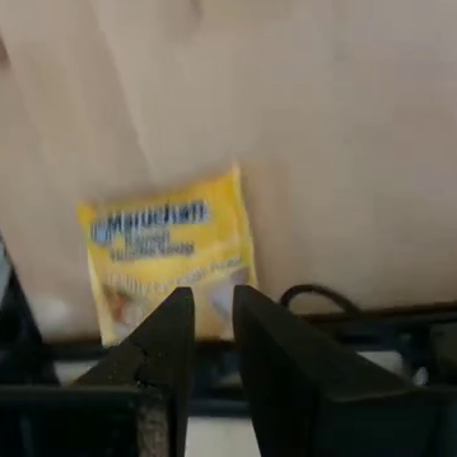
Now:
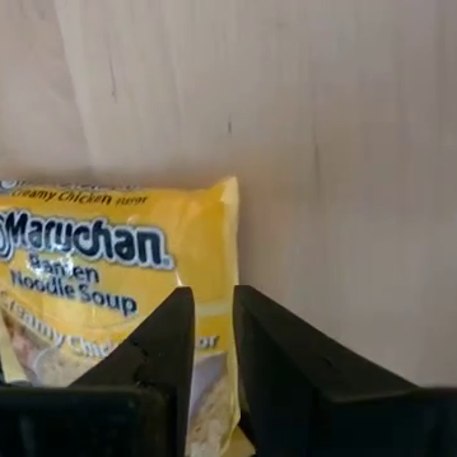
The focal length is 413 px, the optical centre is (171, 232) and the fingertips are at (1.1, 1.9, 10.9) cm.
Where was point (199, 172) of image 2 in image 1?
[216, 172]
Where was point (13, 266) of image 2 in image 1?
[113, 248]
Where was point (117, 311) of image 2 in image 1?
[183, 254]
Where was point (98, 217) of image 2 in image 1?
[166, 201]
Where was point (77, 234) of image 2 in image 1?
[155, 215]
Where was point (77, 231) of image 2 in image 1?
[155, 212]
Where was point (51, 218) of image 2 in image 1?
[137, 210]
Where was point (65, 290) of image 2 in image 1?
[149, 253]
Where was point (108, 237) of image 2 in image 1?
[174, 211]
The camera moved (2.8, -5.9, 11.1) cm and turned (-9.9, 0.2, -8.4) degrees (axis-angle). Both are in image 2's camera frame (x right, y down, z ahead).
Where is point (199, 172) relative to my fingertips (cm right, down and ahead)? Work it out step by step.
Match in image 1: (216, 172)
Lens distortion: small
With the camera's turn undone = (216, 172) rotated by (9.9, -0.2, 8.4) degrees = (230, 104)
Shift in y = 104 − 172 = -68 px
Pixels from centre = 104 − 232 = -128 px
Depth = (focal length × move down − pixels from centre × move ahead) / shift = (413 × (-5.9) − (-128) × 11.1) / (-68) = (-2436.7 − (-1420.8)) / (-68) = -1015.9 / (-68) = 14.9 cm
Right of the camera = (x − centre x) × depth / focal length = (199 − 171) × 14.9 / 413 = 1.0 cm
Down from the camera = (y − centre y) × depth / focal length = (172 − 232) × 14.9 / 413 = -2.2 cm
Offset = (right, down, depth) − fingertips = (1.0, -2.2, 14.9) − (1.1, 1.9, 10.9) = (-0.1, -4.1, 4.0) cm
Between the fingers? no
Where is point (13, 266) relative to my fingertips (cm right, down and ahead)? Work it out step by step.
Match in image 1: (113, 248)
Lens distortion: small
With the camera's turn undone = (113, 248) rotated by (9.9, -0.2, 8.4) degrees = (114, 168)
Shift in x = 114 − 13 = 101 px
Pixels from centre = 114 − 171 = -57 px
Depth = (focal length × move right − pixels from centre × move ahead) / shift = (413 × 2.8 − (-57) × 11.1) / 101 = (1156.4 − (-632.7)) / 101 = 1789.1 / 101 = 17.7 cm
Right of the camera = (x − centre x) × depth / focal length = (13 − 171) × 17.7 / 413 = -6.8 cm
Down from the camera = (y − centre y) × depth / focal length = (266 − 232) × 17.7 / 413 = 1.5 cm
Offset = (right, down, depth) − fingertips = (-6.8, 1.5, 17.7) − (1.1, 1.9, 10.9) = (-7.9, -0.4, 6.8) cm
Between the fingers? no
